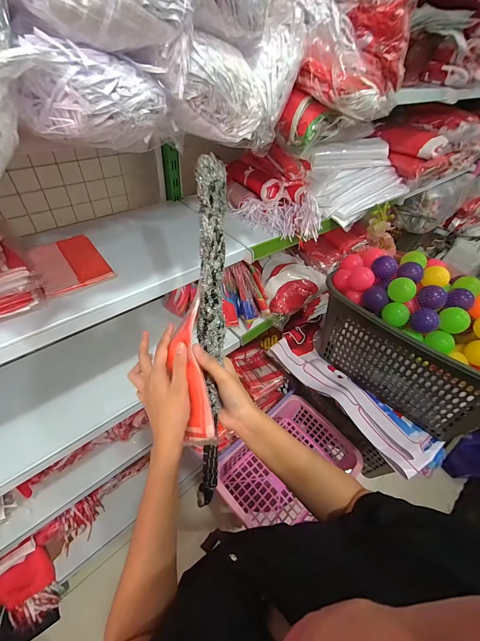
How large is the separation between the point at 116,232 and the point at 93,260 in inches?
5.26

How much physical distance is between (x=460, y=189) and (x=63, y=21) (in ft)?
6.436

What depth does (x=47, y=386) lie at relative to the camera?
79.1 cm

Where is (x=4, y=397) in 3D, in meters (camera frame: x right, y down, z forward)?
(-0.616, 0.200, 0.730)

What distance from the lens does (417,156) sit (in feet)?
3.453

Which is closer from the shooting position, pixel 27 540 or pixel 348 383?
pixel 348 383

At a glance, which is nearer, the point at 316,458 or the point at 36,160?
the point at 316,458

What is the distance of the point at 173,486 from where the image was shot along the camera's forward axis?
13.36 inches

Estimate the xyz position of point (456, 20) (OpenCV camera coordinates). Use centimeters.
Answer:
(54.1, -75.0, 69.9)

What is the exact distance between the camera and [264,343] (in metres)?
1.319

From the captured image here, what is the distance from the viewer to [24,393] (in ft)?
2.482

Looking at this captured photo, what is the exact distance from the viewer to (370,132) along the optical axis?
3.532 feet

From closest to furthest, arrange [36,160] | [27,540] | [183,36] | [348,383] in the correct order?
1. [183,36]
2. [36,160]
3. [348,383]
4. [27,540]

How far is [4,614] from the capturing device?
3.041 feet

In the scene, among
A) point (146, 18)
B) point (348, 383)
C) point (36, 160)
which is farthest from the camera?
point (348, 383)

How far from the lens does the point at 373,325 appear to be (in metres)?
0.715

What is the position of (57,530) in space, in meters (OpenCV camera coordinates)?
(-0.676, 0.781, 1.039)

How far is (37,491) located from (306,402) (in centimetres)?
91.0

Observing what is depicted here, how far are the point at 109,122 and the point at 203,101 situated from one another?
0.116 meters

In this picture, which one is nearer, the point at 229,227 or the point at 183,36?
the point at 183,36

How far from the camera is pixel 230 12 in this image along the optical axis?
286 millimetres

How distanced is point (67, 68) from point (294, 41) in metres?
0.304

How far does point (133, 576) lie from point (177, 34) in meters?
0.566
